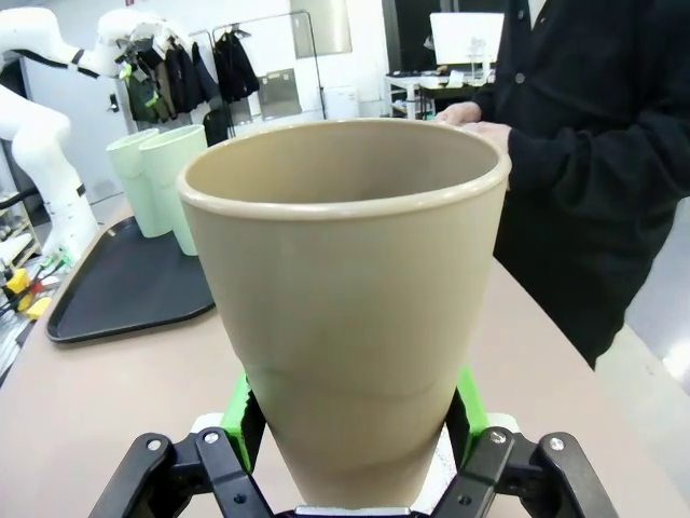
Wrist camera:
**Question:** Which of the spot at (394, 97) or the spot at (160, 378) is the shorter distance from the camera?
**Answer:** The spot at (160, 378).

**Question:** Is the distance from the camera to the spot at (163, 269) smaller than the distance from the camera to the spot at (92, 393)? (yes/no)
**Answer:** No.

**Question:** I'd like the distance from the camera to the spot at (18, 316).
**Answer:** 70.1 cm.

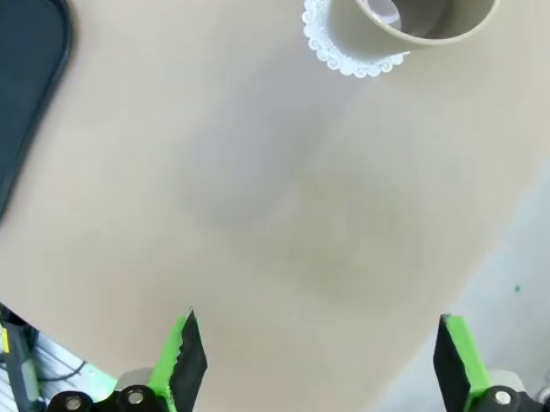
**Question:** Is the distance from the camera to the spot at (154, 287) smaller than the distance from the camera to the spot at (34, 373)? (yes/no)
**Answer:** Yes.

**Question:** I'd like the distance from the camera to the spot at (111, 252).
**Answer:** 38.1 cm.

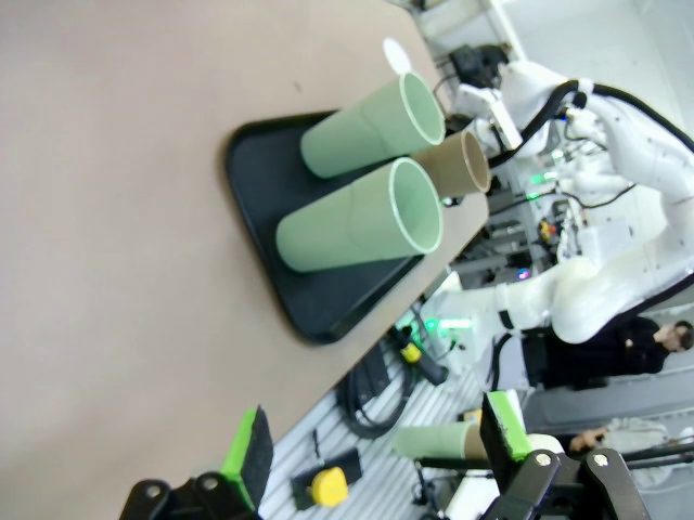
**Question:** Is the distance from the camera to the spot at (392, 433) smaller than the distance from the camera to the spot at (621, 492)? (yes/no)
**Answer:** No.

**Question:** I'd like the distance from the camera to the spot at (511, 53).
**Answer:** 286.2 cm.

